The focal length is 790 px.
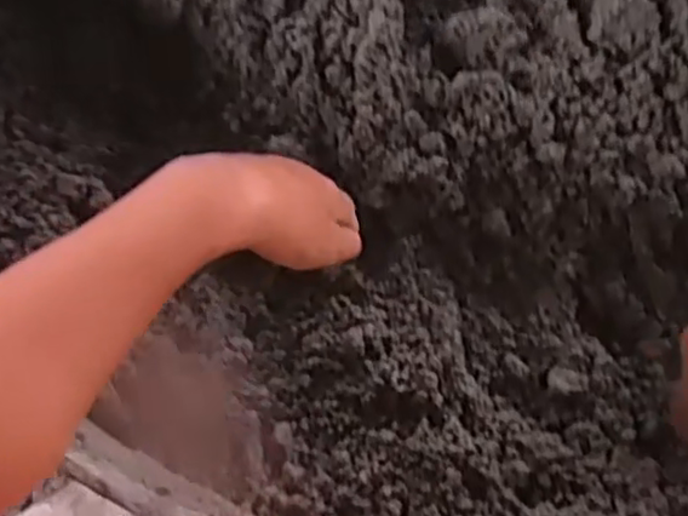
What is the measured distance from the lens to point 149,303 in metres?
0.344

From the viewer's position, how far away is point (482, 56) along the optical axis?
619mm

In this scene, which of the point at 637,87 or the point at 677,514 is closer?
the point at 677,514

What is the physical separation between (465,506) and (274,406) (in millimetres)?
151

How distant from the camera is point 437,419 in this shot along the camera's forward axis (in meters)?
0.561

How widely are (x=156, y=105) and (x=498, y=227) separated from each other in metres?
0.288

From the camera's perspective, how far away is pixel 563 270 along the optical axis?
0.617 metres

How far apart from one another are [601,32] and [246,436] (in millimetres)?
405

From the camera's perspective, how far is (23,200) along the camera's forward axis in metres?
0.609

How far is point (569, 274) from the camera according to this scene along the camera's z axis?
0.615 meters

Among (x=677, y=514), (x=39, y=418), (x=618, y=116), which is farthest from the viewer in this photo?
(x=618, y=116)

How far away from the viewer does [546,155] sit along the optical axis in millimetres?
600

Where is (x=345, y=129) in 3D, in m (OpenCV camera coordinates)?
(0.000, -0.098, 0.601)

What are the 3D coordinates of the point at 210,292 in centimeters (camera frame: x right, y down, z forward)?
(-10.7, 2.7, 62.2)

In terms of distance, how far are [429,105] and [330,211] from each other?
0.213 m

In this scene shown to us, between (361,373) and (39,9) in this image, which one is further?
(39,9)

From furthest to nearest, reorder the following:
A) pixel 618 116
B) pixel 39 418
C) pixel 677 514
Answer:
1. pixel 618 116
2. pixel 677 514
3. pixel 39 418

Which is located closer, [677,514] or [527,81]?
[677,514]

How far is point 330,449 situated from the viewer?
0.570m

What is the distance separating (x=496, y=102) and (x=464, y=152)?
43mm

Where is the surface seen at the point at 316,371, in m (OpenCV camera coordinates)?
(-0.022, 0.084, 0.590)

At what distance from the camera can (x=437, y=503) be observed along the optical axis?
21.19 inches

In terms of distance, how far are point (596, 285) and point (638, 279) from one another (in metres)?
0.032
